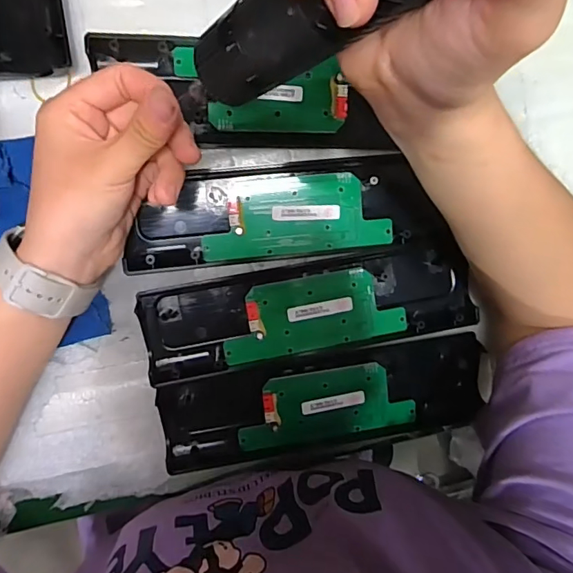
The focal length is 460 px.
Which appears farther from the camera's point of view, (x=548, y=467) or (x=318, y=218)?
(x=318, y=218)

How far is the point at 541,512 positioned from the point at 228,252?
0.793 ft

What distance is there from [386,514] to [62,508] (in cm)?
24.4

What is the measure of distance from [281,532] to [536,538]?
0.142 m

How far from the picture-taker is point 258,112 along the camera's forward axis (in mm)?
326

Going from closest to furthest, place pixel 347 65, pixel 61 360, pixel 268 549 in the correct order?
pixel 347 65
pixel 268 549
pixel 61 360

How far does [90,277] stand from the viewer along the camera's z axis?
26.7 cm

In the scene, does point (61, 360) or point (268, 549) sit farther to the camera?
point (61, 360)

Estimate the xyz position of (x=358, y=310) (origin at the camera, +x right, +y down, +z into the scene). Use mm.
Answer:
(54, 18, 349)

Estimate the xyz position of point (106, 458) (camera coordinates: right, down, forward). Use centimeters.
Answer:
(-13.3, 12.8, 34.4)

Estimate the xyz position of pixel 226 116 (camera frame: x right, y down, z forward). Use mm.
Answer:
(-41, -118, 322)

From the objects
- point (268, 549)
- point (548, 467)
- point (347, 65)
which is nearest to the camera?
point (347, 65)

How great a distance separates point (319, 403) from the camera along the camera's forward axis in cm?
35.2

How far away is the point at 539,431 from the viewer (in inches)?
10.48

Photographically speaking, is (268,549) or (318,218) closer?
(268,549)

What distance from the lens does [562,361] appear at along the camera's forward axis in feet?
0.928

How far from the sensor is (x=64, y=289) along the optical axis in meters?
0.253

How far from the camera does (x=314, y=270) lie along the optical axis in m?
0.345

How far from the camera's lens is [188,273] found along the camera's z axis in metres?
0.342

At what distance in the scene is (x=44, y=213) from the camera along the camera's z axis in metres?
0.243

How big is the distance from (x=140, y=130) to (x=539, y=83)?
1.000 feet

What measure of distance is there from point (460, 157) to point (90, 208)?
0.599 feet

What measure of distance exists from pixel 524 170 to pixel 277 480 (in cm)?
24.9
